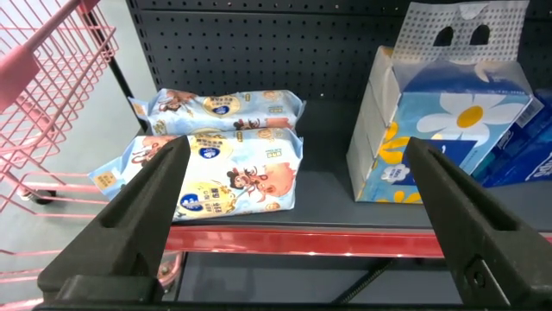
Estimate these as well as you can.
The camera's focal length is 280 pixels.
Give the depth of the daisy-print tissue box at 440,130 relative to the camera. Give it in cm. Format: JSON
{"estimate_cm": 32.1}

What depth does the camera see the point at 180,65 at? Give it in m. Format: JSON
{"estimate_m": 0.553}

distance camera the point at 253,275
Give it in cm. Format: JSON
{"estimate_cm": 73.7}

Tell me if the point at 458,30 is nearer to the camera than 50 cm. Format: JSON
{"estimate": true}

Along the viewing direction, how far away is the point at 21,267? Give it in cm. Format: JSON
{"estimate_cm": 86.0}

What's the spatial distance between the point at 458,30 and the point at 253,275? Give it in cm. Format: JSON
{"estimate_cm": 67.3}

